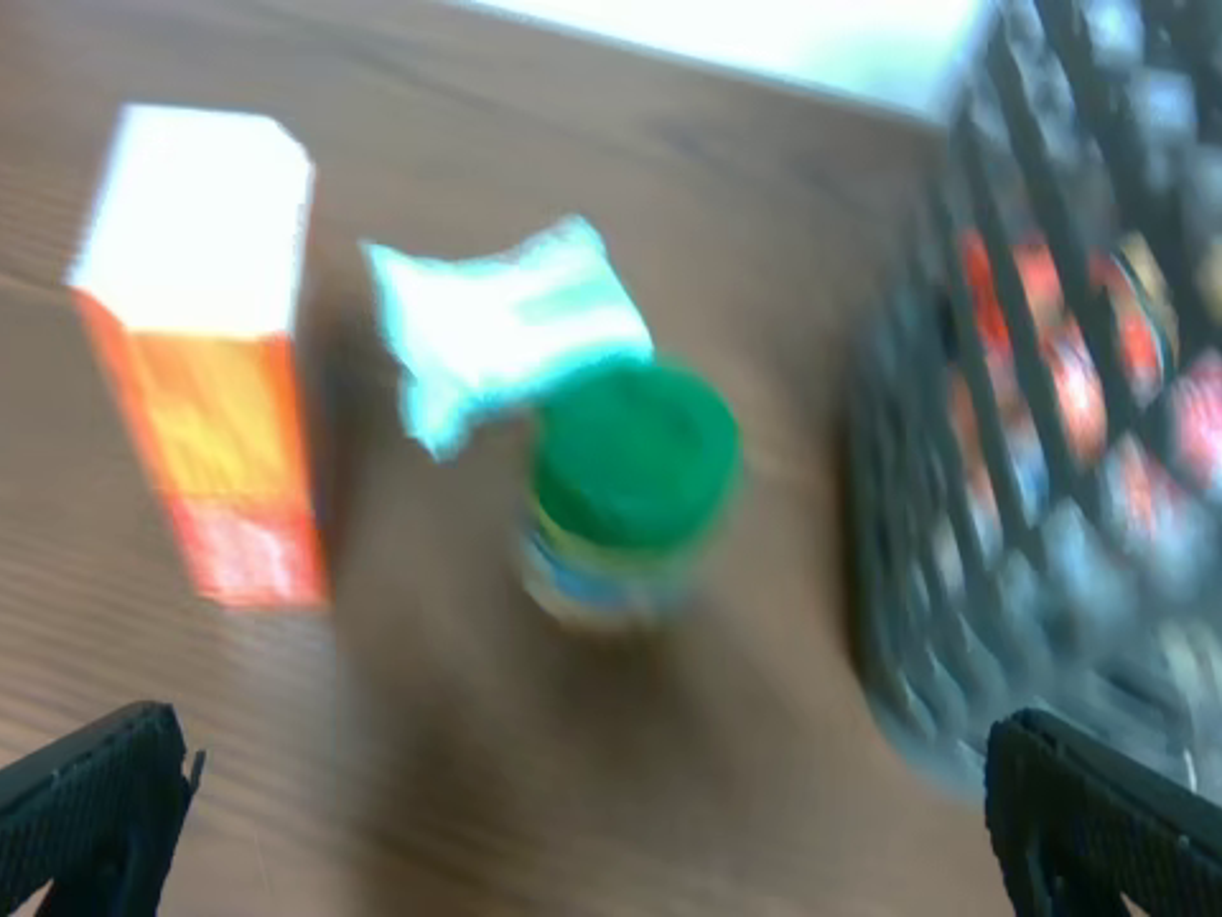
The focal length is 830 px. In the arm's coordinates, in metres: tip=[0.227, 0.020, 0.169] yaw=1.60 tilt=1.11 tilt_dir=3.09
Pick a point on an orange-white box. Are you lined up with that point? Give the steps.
Orange-white box: at (187, 271)
Going straight down, the gripper lands: below the image
Error right in the image ≈ -0.085 m
Error up in the image ≈ 0.114 m
Image right, in the arm's axes = (cos(yaw), sin(yaw)) = (cos(1.60), sin(1.60)) = (-0.029, 1.000)
Image up, in the arm's axes = (-sin(yaw), cos(yaw)) = (-1.000, -0.029)
Move = error right · image right + error up · image up = -0.085 · (-0.029, 1.000) + 0.114 · (-1.000, -0.029) = (-0.112, -0.088) m
New position = tip + move = (0.227, 0.020) + (-0.112, -0.088) = (0.115, -0.068) m
Distance to move = √((-0.112)² + (-0.088)²) = 0.142 m
Lined up (within 0.02 m)? 0.142 ≥ 0.02, so no
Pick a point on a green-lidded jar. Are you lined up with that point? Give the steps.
Green-lidded jar: at (635, 462)
Going straight down, the gripper lands: below the image
Error right in the image ≈ 0.030 m
Error up in the image ≈ 0.119 m
Image right, in the arm's axes = (cos(yaw), sin(yaw)) = (cos(1.60), sin(1.60)) = (-0.029, 1.000)
Image up, in the arm's axes = (-sin(yaw), cos(yaw)) = (-1.000, -0.029)
Move = error right · image right + error up · image up = 0.030 · (-0.029, 1.000) + 0.119 · (-1.000, -0.029) = (-0.120, 0.027) m
New position = tip + move = (0.227, 0.020) + (-0.120, 0.027) = (0.107, 0.047) m
Distance to move = √((-0.120)² + 0.027²) = 0.123 m
Lined up (within 0.02 m)? 0.123 ≥ 0.02, so no
